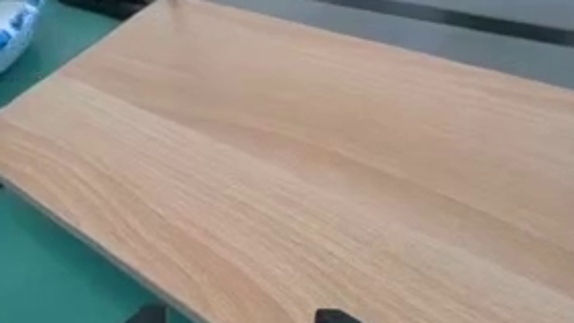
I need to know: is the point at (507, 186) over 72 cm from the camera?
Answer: No.
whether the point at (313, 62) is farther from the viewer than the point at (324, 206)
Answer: Yes.
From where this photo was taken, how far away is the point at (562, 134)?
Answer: 32.2 cm.
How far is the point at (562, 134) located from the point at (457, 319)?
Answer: 11.0 cm.
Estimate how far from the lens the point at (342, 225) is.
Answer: 30.5 cm.
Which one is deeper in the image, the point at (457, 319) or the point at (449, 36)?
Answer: The point at (449, 36).
